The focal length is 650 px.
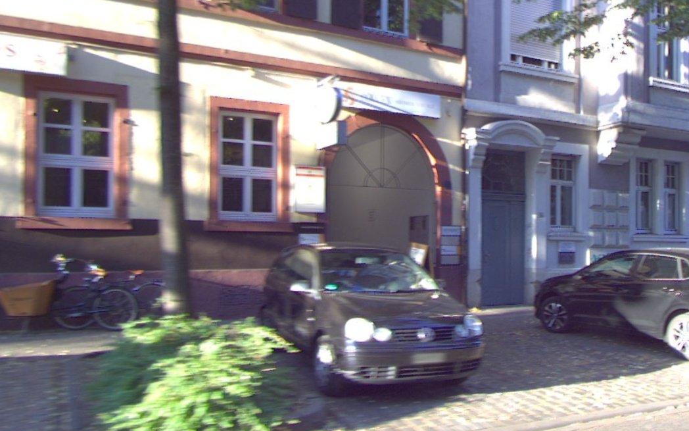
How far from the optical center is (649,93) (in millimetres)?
14970

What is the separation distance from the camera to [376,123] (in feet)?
50.2

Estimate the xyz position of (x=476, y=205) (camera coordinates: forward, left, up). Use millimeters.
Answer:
(13881, -2894, 208)

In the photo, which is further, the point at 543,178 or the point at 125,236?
the point at 543,178

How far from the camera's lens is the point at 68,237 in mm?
10936

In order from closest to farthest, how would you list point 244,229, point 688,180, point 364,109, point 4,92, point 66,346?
1. point 66,346
2. point 4,92
3. point 244,229
4. point 364,109
5. point 688,180

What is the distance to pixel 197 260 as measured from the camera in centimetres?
1166

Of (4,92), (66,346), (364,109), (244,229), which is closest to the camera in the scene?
(66,346)

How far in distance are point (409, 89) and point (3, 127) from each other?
700 centimetres

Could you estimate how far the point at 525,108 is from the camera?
14.2 m

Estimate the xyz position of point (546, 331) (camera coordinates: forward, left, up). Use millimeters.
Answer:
(9946, -3222, -1779)

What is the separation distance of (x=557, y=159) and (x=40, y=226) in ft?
41.8

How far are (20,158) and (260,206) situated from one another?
4.21 m

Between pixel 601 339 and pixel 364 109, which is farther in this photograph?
pixel 364 109

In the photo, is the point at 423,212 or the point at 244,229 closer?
the point at 244,229

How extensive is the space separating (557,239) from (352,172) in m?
6.22

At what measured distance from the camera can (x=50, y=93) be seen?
11250 millimetres

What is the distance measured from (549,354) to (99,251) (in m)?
7.25

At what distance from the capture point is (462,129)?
13.7m

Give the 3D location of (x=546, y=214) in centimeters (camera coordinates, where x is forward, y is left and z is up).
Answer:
(1471, -475, 2)

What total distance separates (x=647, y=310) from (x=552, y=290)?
2.14 meters

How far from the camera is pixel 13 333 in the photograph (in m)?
10.00

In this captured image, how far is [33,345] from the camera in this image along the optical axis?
8965mm
